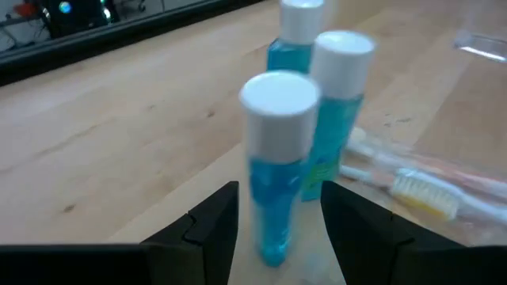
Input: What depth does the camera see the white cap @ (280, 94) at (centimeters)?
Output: 6.8
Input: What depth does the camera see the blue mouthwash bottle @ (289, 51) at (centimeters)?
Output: 14.4
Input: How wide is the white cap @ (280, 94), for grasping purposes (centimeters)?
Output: 1.8
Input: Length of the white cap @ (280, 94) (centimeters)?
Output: 2.6
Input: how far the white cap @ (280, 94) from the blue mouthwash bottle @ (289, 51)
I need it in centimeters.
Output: 8.7
